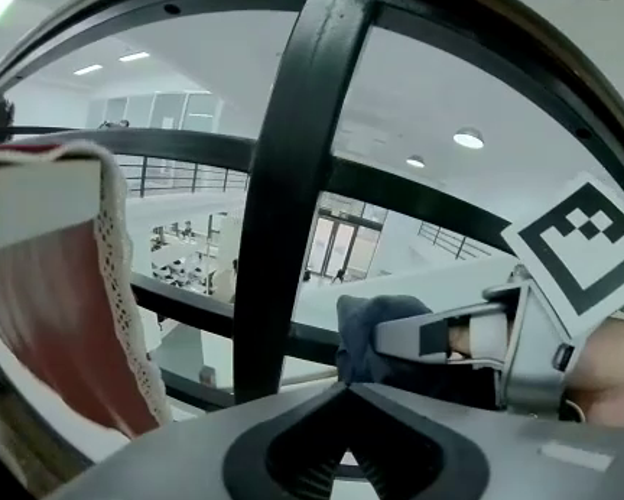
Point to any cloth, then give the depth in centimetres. [366, 330], 17 centimetres
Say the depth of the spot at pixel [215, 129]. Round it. 456 centimetres
